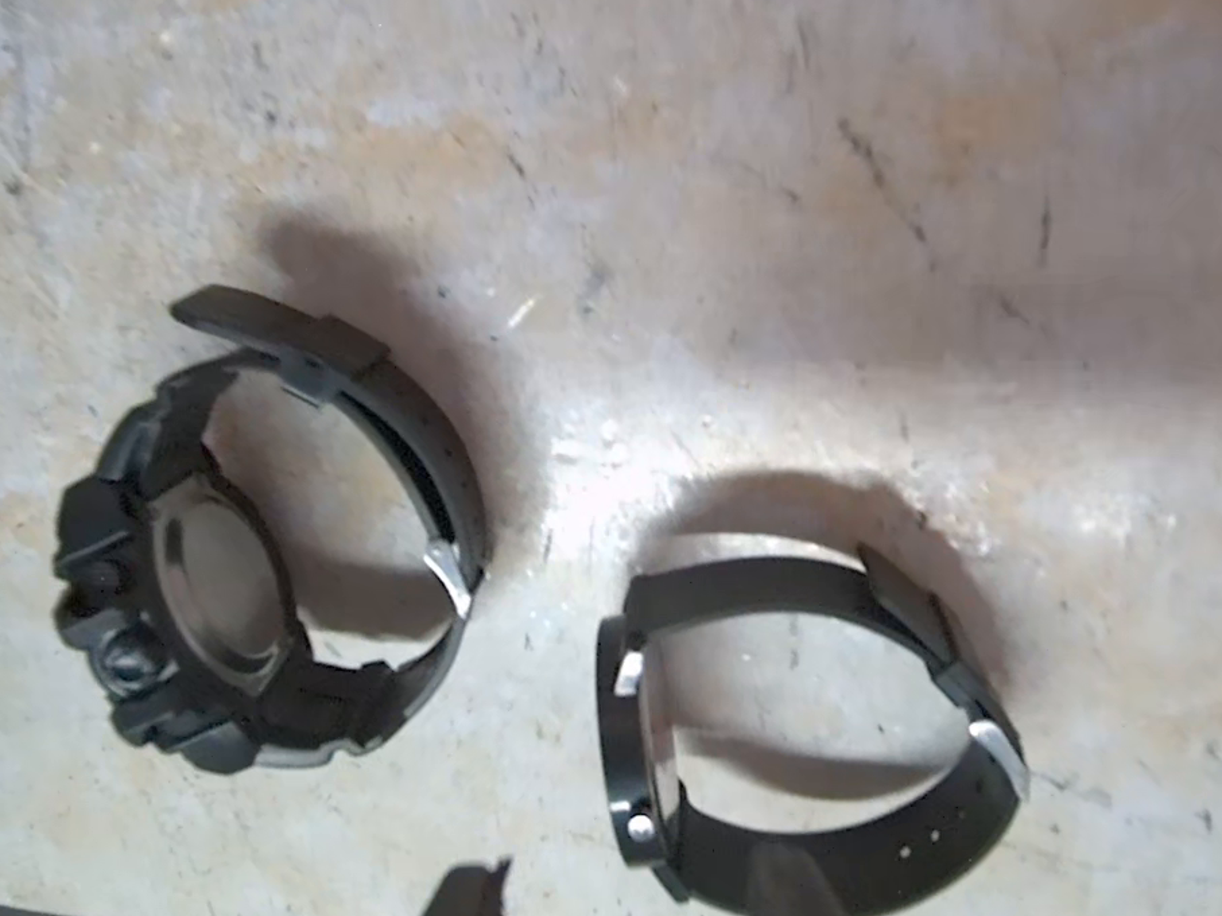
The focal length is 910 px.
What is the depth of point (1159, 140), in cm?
13.2
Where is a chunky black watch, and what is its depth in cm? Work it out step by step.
Location: (892, 858)
Edge pixels: (603, 758), (1005, 719)
Apparent size = √((1005 − 603)² + (758 − 719)²) = 404 px
Actual size ≈ 6.4 cm
Depth = focal length × actual size ÷ apparent size = 910 × 6.4 ÷ 404 = 14.4 cm
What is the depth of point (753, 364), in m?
0.157
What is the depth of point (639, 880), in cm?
19.7
